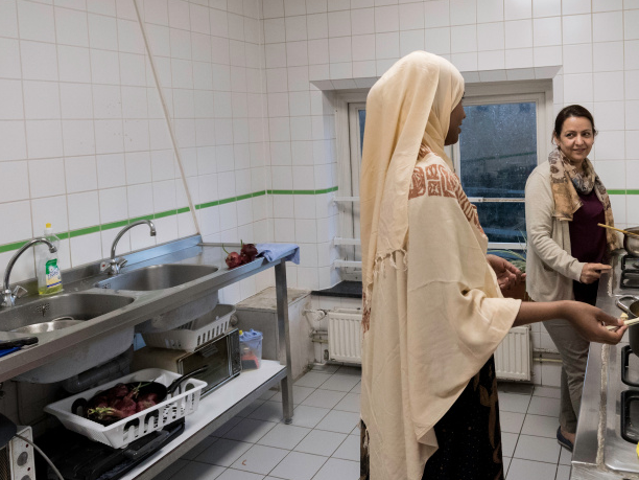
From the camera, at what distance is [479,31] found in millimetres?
3329

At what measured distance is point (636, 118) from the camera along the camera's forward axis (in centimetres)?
300

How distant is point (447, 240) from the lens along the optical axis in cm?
134

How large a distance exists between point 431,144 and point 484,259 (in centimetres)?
31

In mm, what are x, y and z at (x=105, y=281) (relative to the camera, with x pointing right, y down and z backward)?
(-876, 172, -2851)

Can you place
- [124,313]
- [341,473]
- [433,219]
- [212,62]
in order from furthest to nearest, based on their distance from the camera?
[212,62] → [341,473] → [124,313] → [433,219]

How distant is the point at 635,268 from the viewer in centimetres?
242

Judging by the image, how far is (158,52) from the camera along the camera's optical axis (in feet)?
10.9

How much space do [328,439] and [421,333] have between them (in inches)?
77.2

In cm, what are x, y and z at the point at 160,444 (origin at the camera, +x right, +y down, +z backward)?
(-58, 77, -254)

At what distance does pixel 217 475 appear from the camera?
2939mm

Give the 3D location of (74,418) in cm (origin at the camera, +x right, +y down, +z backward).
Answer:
(-86, 64, -248)

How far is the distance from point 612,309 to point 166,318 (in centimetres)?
184

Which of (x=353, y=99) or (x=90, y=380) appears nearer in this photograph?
(x=90, y=380)

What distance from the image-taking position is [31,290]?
273cm

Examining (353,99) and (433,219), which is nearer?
(433,219)

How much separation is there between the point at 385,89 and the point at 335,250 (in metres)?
2.70

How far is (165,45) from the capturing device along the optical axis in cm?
335

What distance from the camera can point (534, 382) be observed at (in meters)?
3.43

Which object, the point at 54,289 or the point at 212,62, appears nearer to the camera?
the point at 54,289

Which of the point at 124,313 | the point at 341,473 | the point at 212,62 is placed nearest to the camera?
the point at 124,313

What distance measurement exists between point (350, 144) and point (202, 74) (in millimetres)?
1023

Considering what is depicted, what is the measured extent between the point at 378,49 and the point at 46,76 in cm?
172
